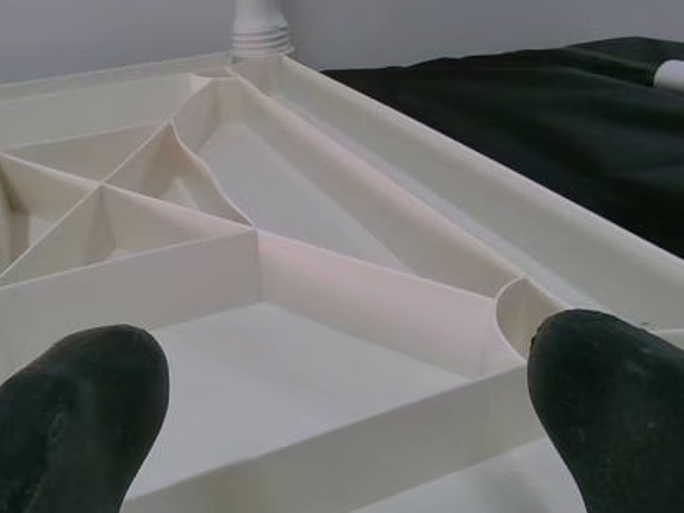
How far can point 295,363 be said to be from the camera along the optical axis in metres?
0.232

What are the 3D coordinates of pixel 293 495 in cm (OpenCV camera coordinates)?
(-1.3, 6.2, 16.4)

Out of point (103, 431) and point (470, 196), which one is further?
point (470, 196)

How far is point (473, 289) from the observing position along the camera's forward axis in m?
0.249

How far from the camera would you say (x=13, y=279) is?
0.241 meters

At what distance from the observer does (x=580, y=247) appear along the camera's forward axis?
0.269 meters

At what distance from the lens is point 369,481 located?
0.173 m

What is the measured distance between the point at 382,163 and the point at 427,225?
0.398 feet

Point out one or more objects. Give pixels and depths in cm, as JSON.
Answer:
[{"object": "ribbed underside", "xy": [258, 329], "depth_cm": 25.2}]

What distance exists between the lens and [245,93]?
481mm

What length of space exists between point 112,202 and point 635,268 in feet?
0.766

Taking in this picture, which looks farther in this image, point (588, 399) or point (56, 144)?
point (56, 144)

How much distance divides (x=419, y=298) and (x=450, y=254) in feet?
0.127

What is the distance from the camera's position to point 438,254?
0.270 meters

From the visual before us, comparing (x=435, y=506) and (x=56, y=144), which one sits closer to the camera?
(x=435, y=506)

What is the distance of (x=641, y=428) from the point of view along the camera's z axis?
7.6 centimetres

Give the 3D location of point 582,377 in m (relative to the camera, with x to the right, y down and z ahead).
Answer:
(0.032, 0.016, 0.089)

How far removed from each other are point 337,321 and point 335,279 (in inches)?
0.65
